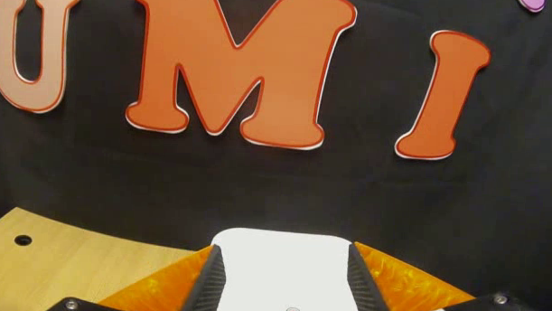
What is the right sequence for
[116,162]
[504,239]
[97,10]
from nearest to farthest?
[97,10]
[116,162]
[504,239]

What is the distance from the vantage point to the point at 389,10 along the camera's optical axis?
0.362 metres

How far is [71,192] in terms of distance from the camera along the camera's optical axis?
1.650 feet

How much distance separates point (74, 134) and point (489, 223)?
37.30 inches

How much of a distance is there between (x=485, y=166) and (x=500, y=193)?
107 mm

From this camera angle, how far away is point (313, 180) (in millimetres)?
504

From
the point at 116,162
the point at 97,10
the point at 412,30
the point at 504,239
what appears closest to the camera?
the point at 97,10

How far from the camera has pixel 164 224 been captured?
1.816 feet

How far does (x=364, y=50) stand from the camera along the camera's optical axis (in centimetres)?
39.1

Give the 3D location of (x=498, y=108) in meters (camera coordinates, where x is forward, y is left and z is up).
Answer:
(0.470, -0.466, 0.095)

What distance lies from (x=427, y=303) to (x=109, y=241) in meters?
0.699

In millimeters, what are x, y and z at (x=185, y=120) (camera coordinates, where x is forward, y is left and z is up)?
(423, 138, 58)

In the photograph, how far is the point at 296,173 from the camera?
49.3cm

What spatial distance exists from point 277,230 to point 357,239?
0.187 metres

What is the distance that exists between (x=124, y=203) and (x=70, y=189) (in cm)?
13.5

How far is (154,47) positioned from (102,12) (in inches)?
4.51

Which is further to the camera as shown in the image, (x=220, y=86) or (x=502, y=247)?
(x=502, y=247)

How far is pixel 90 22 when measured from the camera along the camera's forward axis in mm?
331

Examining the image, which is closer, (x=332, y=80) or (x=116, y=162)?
(x=332, y=80)

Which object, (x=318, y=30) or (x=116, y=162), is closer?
(x=318, y=30)

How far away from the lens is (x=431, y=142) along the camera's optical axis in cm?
48.9

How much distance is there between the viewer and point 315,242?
36.0cm

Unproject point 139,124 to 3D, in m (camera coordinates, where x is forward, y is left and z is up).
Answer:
(0.422, 0.217, 0.051)
